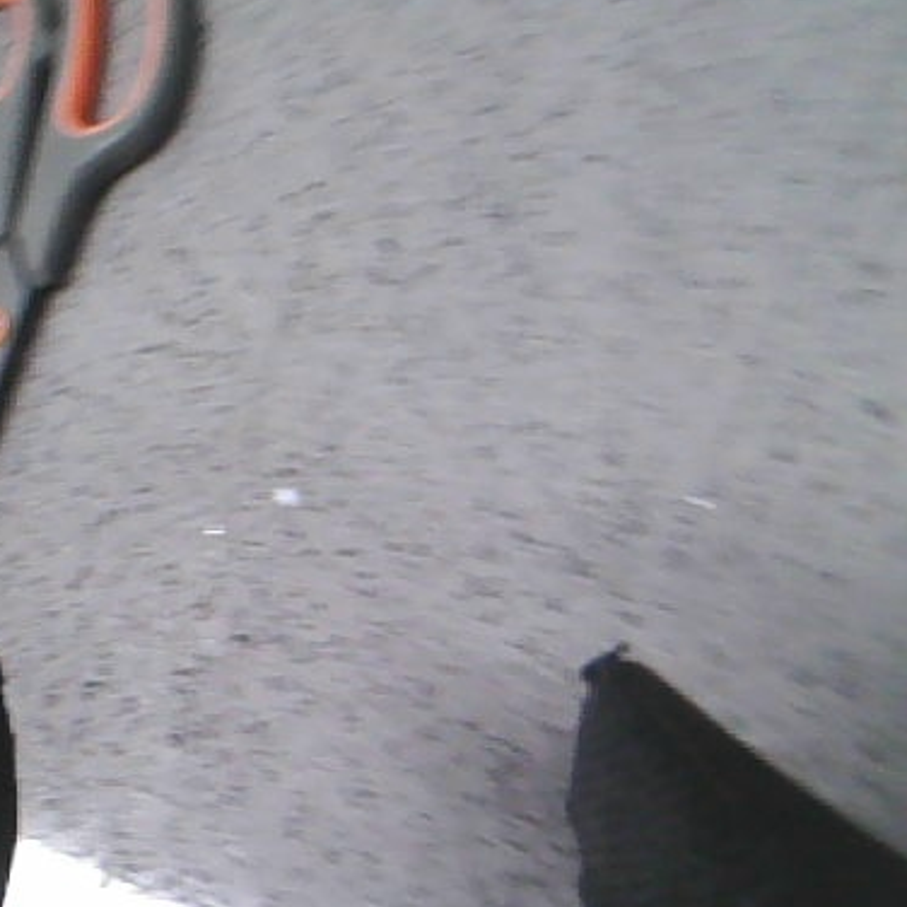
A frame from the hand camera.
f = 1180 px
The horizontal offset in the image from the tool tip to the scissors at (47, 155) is 0.060m to the left.
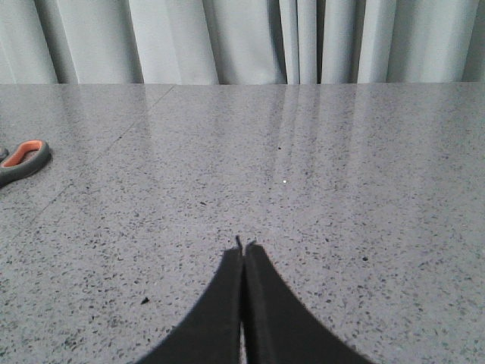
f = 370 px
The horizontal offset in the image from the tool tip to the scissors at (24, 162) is 0.200m to the left.
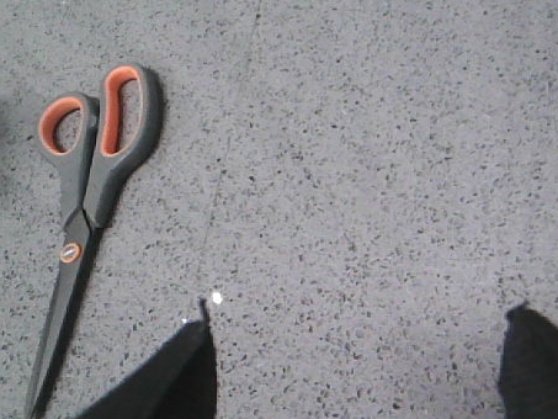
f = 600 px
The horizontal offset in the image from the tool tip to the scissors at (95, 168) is 0.141m to the left.
